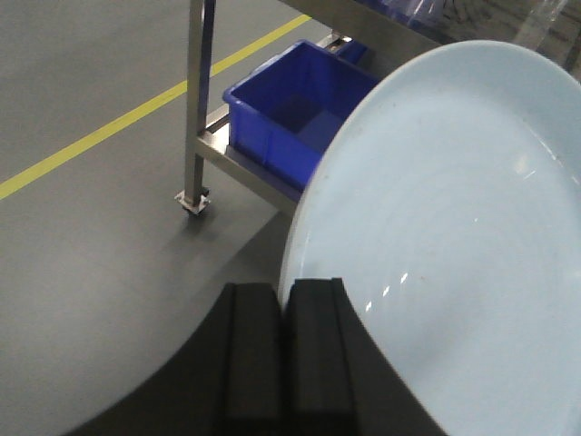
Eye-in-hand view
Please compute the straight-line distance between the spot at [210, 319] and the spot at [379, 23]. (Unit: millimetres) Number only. 652
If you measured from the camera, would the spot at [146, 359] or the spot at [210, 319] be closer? spot at [210, 319]
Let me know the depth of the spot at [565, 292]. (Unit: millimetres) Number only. 196
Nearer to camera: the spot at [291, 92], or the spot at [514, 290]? spot at [514, 290]
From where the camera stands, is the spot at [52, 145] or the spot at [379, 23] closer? spot at [379, 23]
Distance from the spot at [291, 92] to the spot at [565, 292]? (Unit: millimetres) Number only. 1107
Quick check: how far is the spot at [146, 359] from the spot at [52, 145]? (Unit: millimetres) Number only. 825
